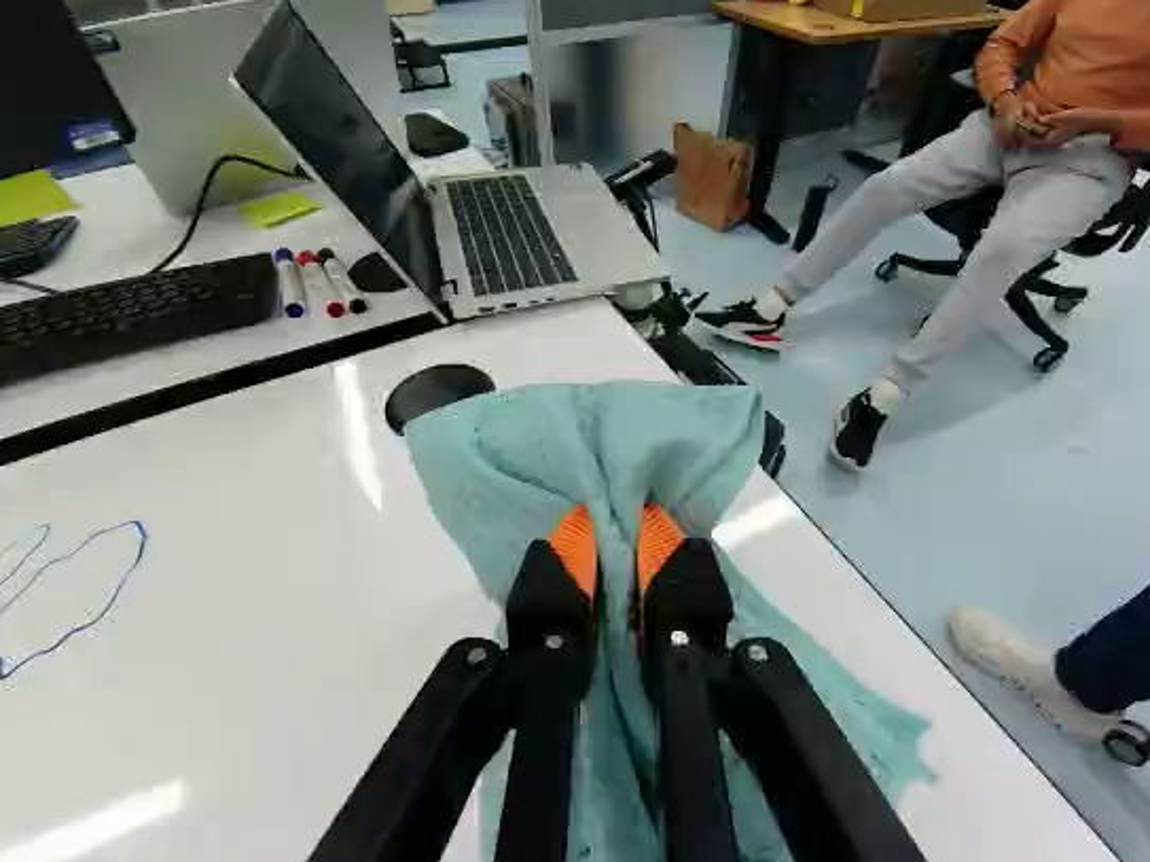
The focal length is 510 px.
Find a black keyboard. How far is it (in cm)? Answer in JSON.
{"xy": [511, 248], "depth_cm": 54.5}
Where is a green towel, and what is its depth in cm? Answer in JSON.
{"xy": [505, 460], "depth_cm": 17.0}
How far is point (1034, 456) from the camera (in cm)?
135.2
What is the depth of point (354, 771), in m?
0.247
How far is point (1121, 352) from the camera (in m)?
1.646
